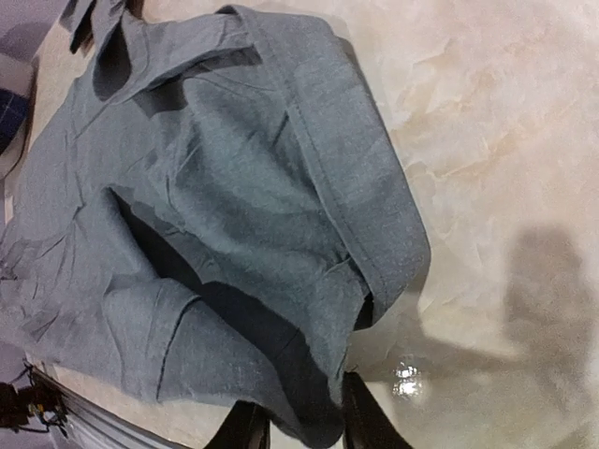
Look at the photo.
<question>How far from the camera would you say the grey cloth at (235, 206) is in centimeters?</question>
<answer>18 centimeters</answer>
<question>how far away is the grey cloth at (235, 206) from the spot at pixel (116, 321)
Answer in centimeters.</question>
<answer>15 centimeters</answer>
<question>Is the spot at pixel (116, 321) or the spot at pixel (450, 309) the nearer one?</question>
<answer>the spot at pixel (450, 309)</answer>
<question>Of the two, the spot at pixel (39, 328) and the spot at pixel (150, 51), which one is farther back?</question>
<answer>the spot at pixel (39, 328)</answer>
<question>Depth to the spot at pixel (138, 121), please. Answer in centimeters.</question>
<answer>23 centimeters</answer>
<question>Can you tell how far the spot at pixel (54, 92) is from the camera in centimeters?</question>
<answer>38 centimeters</answer>
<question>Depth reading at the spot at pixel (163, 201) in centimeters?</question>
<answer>22 centimeters</answer>
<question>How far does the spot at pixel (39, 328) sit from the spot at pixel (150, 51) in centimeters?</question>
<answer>46 centimeters</answer>
